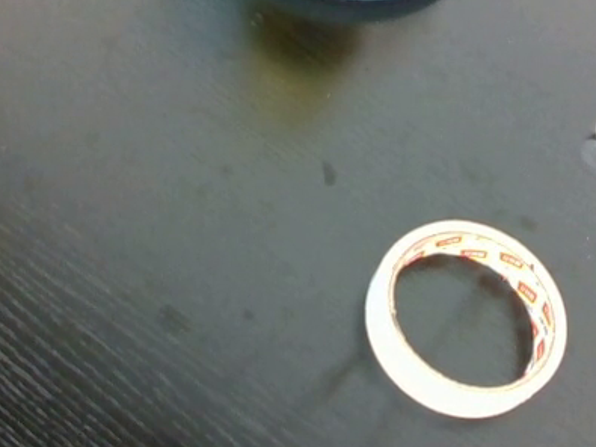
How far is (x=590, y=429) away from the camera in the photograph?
0.43m

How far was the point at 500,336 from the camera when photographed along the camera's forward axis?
1.431 feet

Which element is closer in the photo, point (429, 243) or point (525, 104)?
point (429, 243)

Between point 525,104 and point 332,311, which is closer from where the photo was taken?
point 332,311

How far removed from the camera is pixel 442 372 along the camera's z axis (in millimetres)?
420

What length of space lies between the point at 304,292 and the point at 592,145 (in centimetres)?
19.6

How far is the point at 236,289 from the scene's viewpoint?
0.43m

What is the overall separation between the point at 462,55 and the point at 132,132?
0.20m

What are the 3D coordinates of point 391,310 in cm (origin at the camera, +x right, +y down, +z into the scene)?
(4.1, 3.9, 40.1)

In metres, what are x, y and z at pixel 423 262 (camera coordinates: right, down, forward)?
(0.061, 0.019, 0.446)

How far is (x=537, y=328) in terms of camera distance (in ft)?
1.42

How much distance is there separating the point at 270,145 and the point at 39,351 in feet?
0.51

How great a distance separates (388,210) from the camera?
1.519 ft

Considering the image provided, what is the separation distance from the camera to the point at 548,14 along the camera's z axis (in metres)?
0.55

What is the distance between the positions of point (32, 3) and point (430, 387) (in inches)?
11.01

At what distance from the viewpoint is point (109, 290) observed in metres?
0.41

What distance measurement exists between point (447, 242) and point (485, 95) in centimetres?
11.4

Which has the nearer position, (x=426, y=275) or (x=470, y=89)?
(x=426, y=275)

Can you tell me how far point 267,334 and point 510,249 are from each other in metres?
0.12

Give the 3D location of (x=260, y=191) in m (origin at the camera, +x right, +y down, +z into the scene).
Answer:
(-0.019, -0.016, 0.454)

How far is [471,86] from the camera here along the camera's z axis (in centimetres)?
51.3
